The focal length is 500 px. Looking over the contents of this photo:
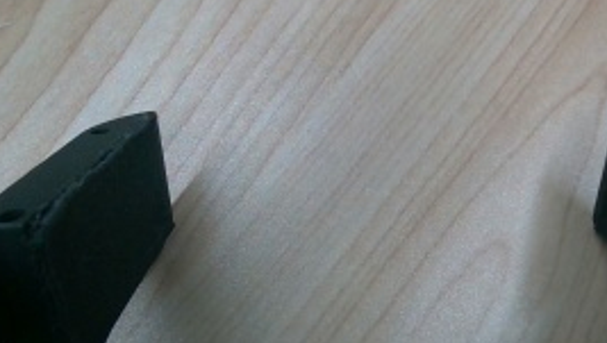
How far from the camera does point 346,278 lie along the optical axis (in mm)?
94

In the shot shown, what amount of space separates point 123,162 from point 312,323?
0.04 meters

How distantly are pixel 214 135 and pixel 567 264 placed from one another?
0.249 feet

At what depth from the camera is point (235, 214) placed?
100 millimetres

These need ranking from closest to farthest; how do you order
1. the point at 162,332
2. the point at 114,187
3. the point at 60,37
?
the point at 114,187
the point at 162,332
the point at 60,37

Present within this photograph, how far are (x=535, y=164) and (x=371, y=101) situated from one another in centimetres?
3.7

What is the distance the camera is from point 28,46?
0.391 ft

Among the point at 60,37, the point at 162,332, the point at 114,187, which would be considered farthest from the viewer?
the point at 60,37

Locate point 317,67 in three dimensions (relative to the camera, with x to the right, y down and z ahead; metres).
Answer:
(0.003, -0.024, 0.112)

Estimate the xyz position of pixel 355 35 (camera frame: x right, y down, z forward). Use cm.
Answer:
(1.2, -3.2, 11.4)

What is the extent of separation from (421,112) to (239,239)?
47mm

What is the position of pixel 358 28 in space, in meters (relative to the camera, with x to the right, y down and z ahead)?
(0.013, -0.034, 0.115)

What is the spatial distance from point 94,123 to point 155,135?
1.30 inches

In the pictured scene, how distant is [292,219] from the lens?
9.9 centimetres

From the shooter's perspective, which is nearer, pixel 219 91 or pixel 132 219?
pixel 132 219

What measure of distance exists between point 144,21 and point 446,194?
0.08 meters

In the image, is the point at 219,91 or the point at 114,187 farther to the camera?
the point at 219,91

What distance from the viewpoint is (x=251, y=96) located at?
11.0cm

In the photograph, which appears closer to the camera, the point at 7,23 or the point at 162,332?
the point at 162,332

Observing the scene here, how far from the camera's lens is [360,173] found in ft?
0.33

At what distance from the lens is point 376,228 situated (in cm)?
9.7

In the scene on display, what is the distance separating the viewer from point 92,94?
0.11 metres

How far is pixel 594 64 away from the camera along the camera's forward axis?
0.11m
